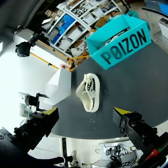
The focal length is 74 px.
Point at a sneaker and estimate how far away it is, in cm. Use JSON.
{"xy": [88, 92], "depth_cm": 39.1}
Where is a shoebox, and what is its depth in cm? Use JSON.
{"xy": [122, 42], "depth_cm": 30.7}
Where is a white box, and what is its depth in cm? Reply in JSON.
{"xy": [59, 84], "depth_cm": 61.3}
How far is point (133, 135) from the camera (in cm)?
4.6
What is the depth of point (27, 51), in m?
1.062
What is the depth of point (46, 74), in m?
1.942
